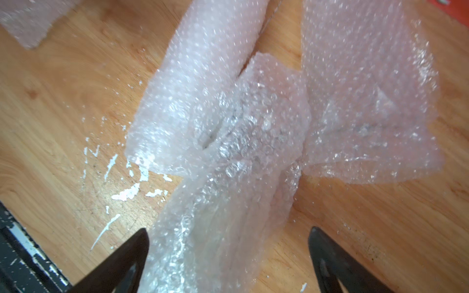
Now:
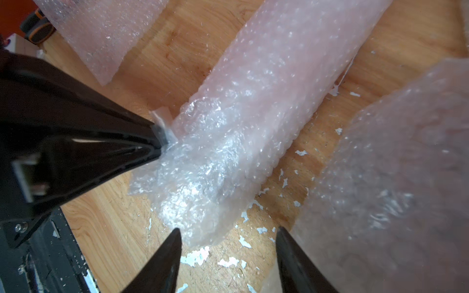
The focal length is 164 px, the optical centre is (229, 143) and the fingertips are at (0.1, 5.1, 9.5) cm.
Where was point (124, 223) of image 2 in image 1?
[56, 176]
